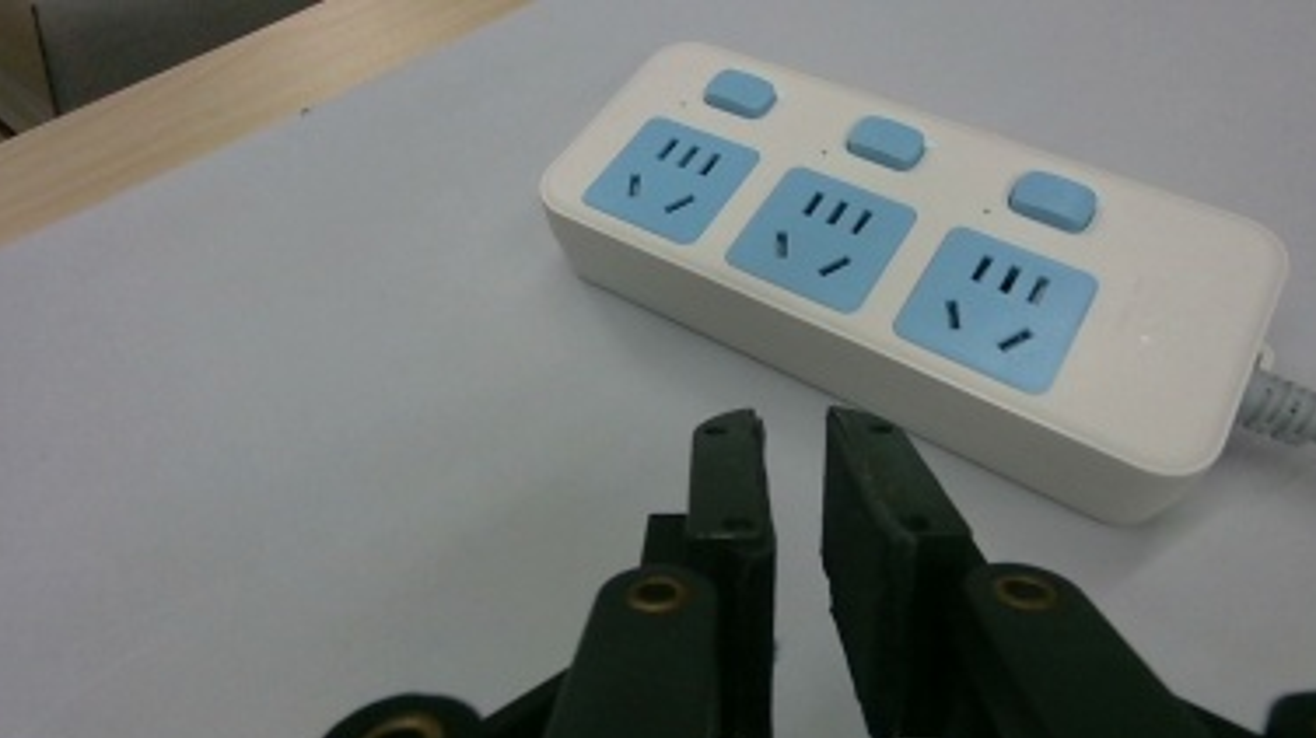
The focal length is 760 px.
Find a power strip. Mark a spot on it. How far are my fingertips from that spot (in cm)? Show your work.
Where the fingertips would meet: at (800, 463), depth ~ 11.2 cm
Power strip: at (1016, 299), depth ~ 16.2 cm
Forward = object depth - fingertip depth = 16.2 - 11.2 = 5.0 cm
Right of the fingertips ~ 5.1 cm
Down from the fingertips ~ -3.2 cm
Straight-line distance = sqrt(forward**2 + right**2 + down**2) = sqrt(5.0**2 + 5.1**2 + (-3.2)**2) = 7.8 cm
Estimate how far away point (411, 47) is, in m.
0.315
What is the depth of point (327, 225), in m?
0.236
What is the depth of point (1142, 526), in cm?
16.6
